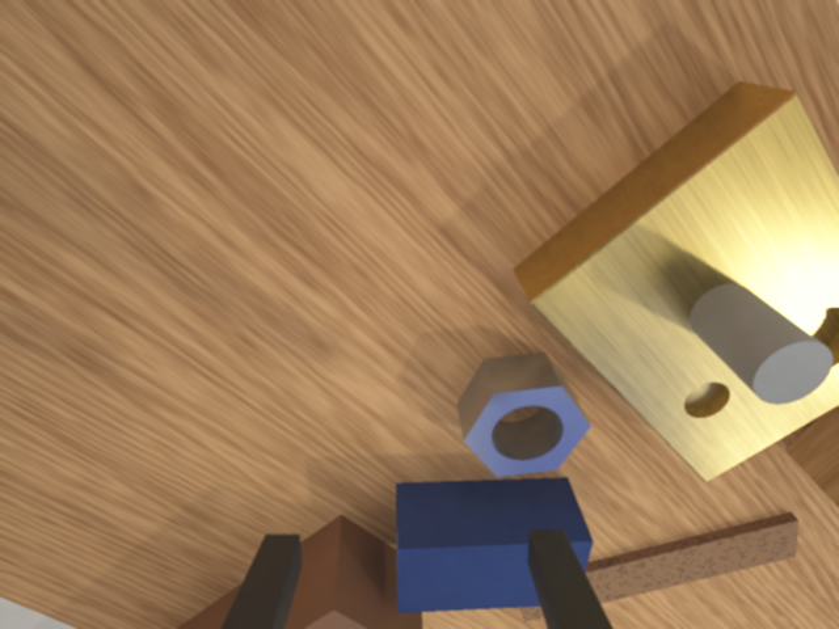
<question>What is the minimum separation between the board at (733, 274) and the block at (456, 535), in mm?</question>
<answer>36</answer>
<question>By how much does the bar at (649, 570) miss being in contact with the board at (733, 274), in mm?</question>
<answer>56</answer>
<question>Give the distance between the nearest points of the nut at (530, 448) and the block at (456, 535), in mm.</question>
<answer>20</answer>
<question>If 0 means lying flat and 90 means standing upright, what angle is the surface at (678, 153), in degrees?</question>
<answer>90</answer>
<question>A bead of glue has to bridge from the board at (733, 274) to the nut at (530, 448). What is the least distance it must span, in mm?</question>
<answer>10</answer>
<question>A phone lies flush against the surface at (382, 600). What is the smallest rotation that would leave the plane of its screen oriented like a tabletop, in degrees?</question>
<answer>90</answer>
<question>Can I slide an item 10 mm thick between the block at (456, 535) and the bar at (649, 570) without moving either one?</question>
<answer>yes</answer>
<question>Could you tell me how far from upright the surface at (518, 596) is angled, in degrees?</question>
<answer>90</answer>
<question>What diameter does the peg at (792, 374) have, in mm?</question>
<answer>16</answer>
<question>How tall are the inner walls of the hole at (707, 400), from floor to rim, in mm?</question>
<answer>4</answer>
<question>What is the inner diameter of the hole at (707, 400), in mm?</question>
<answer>13</answer>
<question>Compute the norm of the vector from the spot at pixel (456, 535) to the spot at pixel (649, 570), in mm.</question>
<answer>98</answer>
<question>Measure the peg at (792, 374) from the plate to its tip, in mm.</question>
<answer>26</answer>
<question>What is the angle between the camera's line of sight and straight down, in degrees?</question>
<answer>30</answer>
